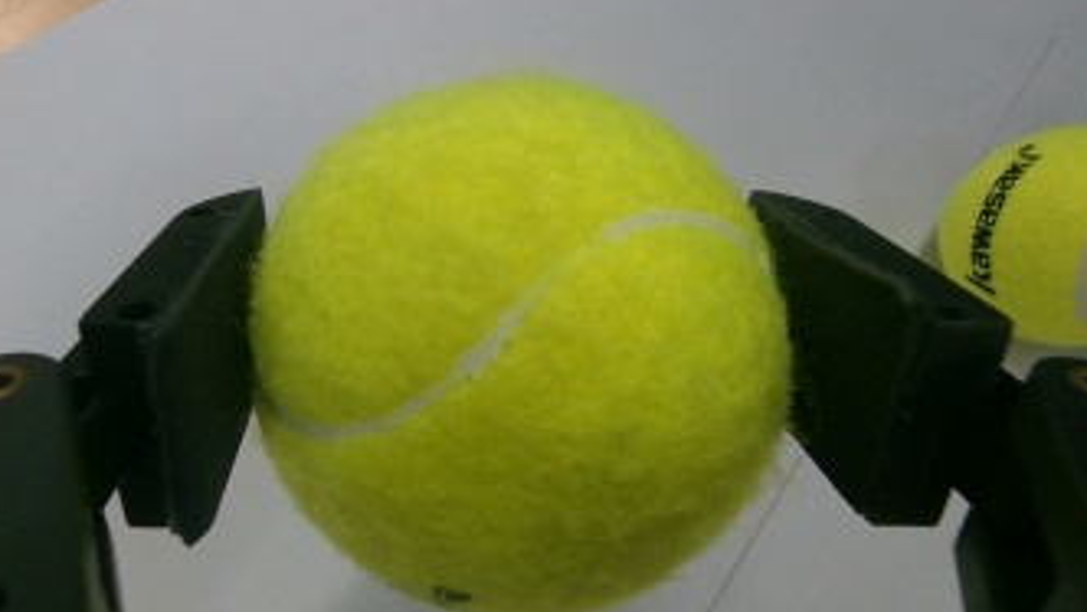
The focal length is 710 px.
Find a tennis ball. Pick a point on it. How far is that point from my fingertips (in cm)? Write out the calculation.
Where the fingertips would meet: pixel (489, 270), depth ~ 10.8 cm
Tennis ball: pixel (1049, 211), depth ~ 19.5 cm
Forward = object depth - fingertip depth = 19.5 - 10.8 = 8.7 cm
Right of the fingertips ~ 15.9 cm
Down from the fingertips ~ -2.0 cm
Straight-line distance = sqrt(forward**2 + right**2 + down**2) = sqrt(8.7**2 + 15.9**2 + (-2.0)**2) = 18.2 cm
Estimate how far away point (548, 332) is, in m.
0.072
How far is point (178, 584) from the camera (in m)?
0.178
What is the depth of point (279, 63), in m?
0.269
